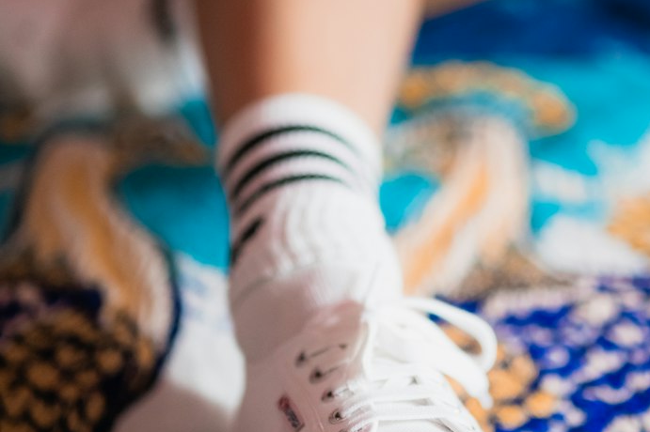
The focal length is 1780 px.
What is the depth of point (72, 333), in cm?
99.4
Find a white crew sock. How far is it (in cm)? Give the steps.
Location: (301, 215)
Edge pixels: (295, 331), (304, 94)
Size in pixels = √((304 − 295)² + (331 − 94)²) = 237 px
Real size ≈ 12.3 cm
Distance = focal length × real size / size in pixels = 1780 × 12.3 / 237 = 92.4 cm
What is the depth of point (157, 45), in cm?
117.0
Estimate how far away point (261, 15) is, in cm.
99.2
